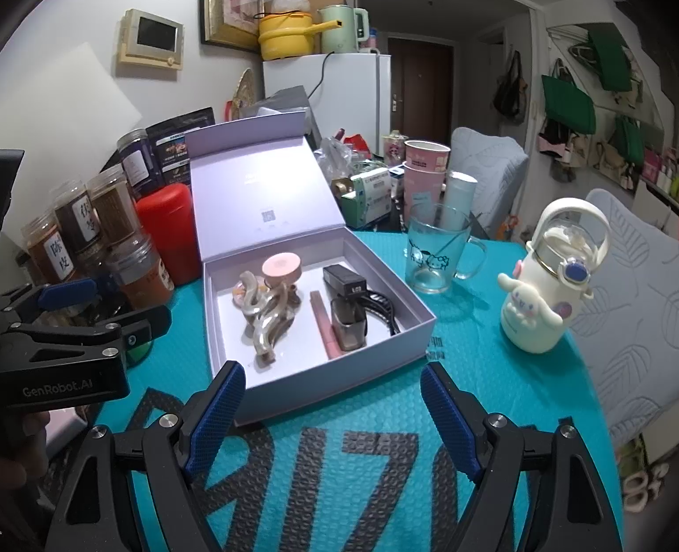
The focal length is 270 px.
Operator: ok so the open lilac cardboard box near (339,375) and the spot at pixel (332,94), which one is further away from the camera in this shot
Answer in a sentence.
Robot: Comparing the spot at pixel (332,94) and the open lilac cardboard box near (339,375), the more distant object is the spot at pixel (332,94).
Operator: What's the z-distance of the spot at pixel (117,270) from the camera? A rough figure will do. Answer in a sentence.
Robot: Seen from the camera, the spot at pixel (117,270) lies at a depth of 11 inches.
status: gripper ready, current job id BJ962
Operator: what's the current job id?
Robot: the current job id is BJ962.
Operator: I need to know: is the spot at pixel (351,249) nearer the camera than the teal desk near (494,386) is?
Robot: No.
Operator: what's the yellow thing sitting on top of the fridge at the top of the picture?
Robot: a yellow pot with a handle
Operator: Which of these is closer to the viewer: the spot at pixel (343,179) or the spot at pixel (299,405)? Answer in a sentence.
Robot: For the spot at pixel (343,179) versus the spot at pixel (299,405), closer to the camera is the spot at pixel (299,405).
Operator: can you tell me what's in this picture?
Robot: a robot gripper is held over a teal-covered table with an open lilac box of small items, some jars, cups and a white bottle, in a room with a fridge and chairs.
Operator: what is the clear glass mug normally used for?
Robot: drinking
